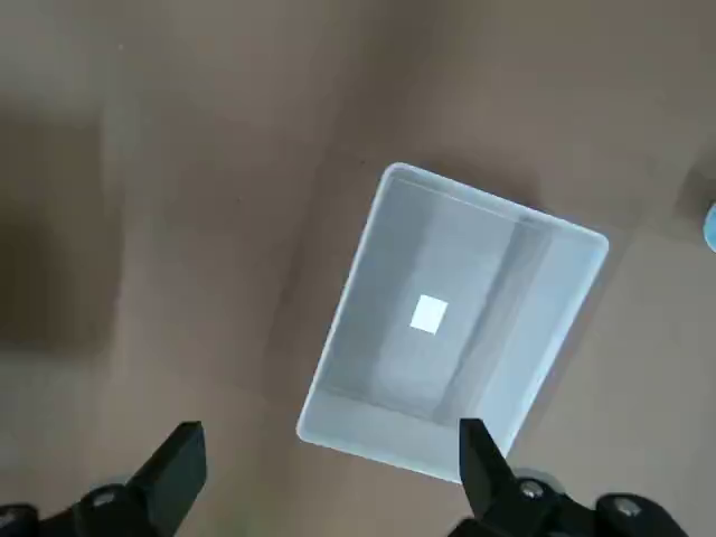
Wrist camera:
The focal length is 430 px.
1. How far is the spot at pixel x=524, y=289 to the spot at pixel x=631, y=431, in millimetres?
~274mm
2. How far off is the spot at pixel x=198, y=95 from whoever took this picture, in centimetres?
~48.8cm
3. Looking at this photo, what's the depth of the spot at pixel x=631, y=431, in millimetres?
~607mm
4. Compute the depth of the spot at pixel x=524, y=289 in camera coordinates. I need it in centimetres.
~55.2cm
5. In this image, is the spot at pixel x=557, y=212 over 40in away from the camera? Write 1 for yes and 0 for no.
0
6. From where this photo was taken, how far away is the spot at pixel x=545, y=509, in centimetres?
~8.9cm
